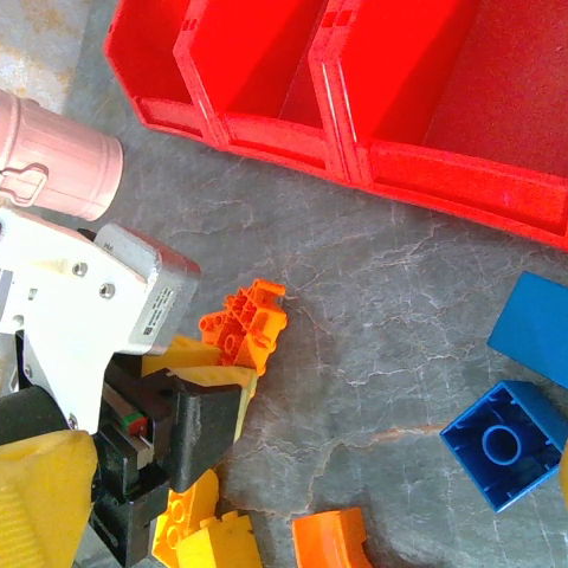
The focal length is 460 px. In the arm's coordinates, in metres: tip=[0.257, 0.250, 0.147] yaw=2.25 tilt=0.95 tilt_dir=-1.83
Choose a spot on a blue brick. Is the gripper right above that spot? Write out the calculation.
Blue brick: pixel (508, 438)
Where the gripper would land: (494, 432)
Offset right in the picture ≈ 0.002 m
Offset up in the picture ≈ -0.003 m
Picture right, in the arm's axes = (cos(yaw), sin(yaw)) = (cos(2.25), sin(2.25)) = (-0.628, 0.778)
Picture up, in the arm's axes = (-sin(yaw), cos(yaw)) = (-0.778, -0.628)
Move = offset right × picture right + offset up × picture up = 0.002 × (-0.628, 0.778) + (-0.003) × (-0.778, -0.628) = (0.001, 0.003) m
Target = tip + move = (0.257, 0.250) + (0.001, 0.003) = (0.258, 0.253) m
Length of the move = √(0.001² + 0.003²) = 0.003 m
Lined up (within 0.02 m)? 0.003 < 0.02, so yes
